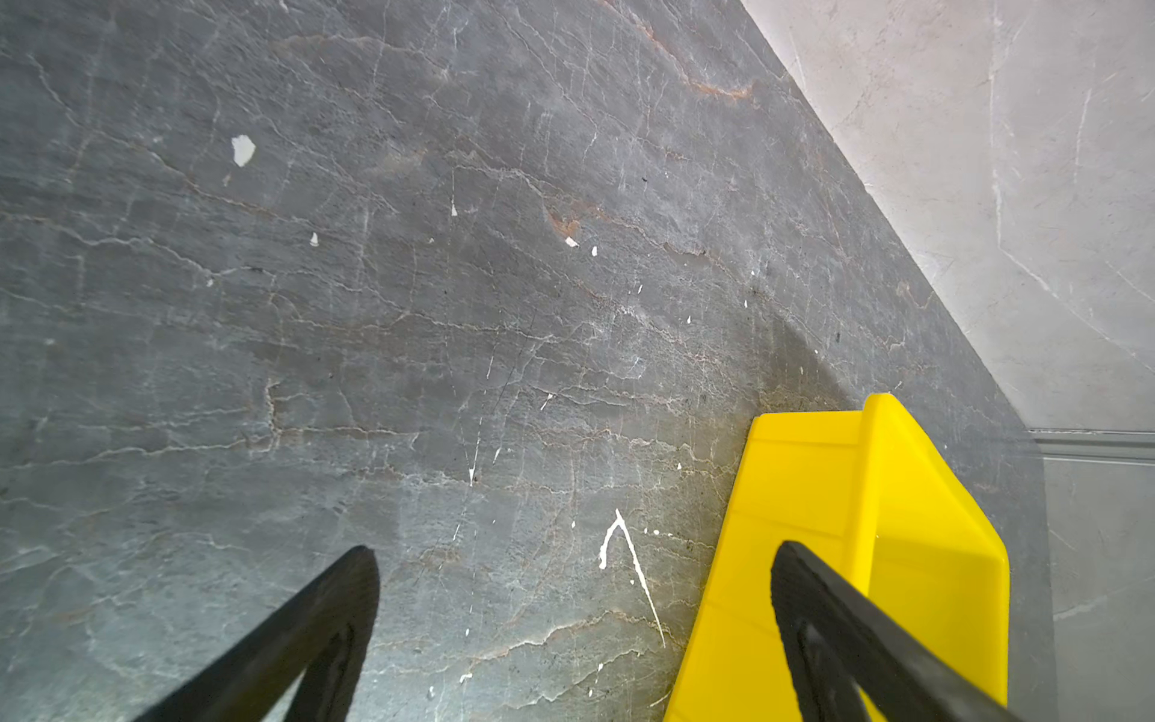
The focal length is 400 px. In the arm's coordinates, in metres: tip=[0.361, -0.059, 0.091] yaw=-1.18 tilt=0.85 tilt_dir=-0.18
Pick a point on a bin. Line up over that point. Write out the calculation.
Bin: at (848, 485)
Spot straight below the gripper: (465, 521)
Offset right in the picture ≈ 0.165 m
Offset up in the picture ≈ 0.010 m
Picture right, in the arm's axes = (cos(yaw), sin(yaw)) = (cos(-1.18), sin(-1.18)) = (0.381, -0.925)
Picture up, in the arm's axes = (-sin(yaw), cos(yaw)) = (0.925, 0.381)
Move = offset right × picture right + offset up × picture up = 0.165 × (0.381, -0.925) + 0.010 × (0.925, 0.381) = (0.072, -0.149) m
Target = tip + move = (0.361, -0.059) + (0.072, -0.149) = (0.433, -0.208) m
Length of the move = √(0.072² + (-0.149)²) = 0.165 m
Lined up already (within 0.02 m)? 0.165 ≥ 0.02, so no
